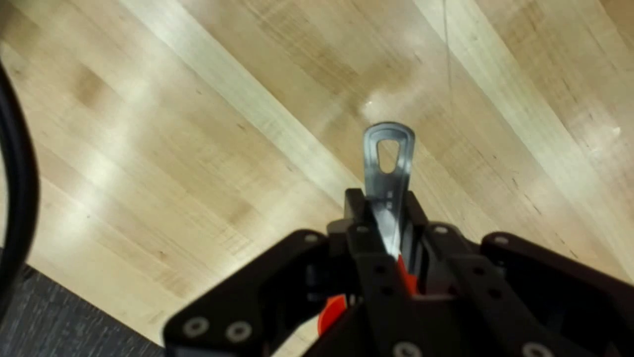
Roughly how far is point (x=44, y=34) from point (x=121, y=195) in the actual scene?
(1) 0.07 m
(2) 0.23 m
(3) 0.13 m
3
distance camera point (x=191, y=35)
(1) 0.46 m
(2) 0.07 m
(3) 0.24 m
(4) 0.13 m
3
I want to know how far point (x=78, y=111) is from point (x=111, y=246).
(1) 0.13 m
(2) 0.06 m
1
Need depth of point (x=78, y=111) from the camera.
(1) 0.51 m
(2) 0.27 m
2
